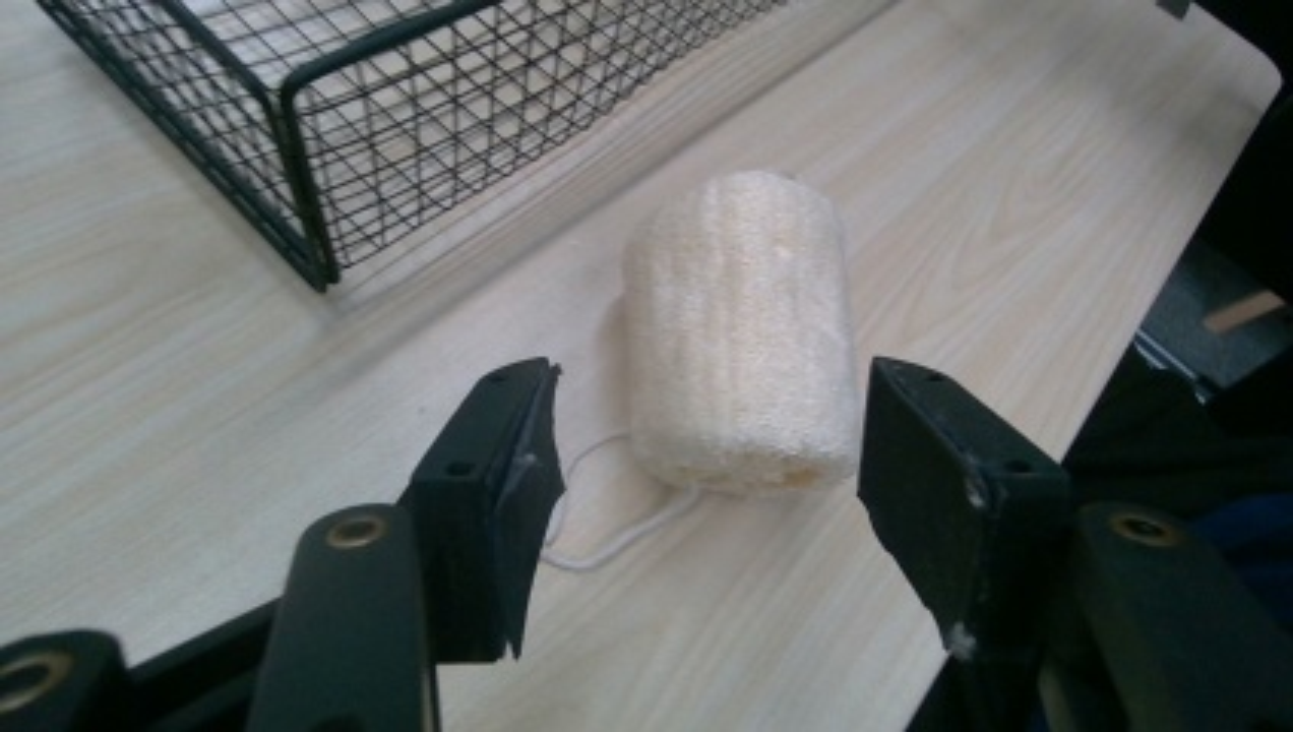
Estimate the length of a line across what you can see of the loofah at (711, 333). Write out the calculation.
Actual size ~ 6.0 cm
Endpoints: (627, 336), (849, 329)
Apparent size = sqrt((849 - 627)**2 + (336 - 329)**2) = 222 px
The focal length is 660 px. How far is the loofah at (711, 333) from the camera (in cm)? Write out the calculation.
Distance = focal length * actual size / apparent size = 660 * 6.0 / 222 = 17.8 cm
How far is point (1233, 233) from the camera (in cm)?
132.8
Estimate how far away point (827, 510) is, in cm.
21.3
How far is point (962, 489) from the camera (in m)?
0.074
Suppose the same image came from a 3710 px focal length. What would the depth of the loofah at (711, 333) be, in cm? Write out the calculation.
Distance = focal length * actual size / apparent size = 3710 * 6.0 / 222 = 100.3 cm
